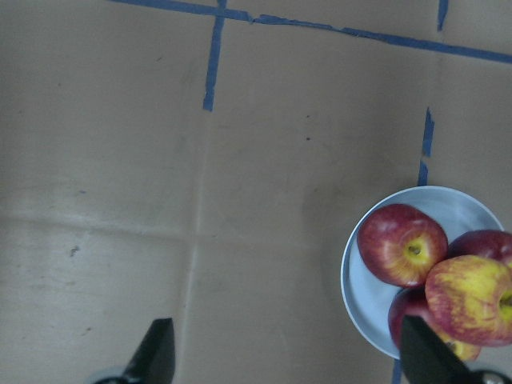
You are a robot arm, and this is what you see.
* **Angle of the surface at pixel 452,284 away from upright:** 36°
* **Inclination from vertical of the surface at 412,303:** 14°
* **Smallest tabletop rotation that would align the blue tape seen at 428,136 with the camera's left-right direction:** 84°
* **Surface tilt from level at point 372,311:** 5°
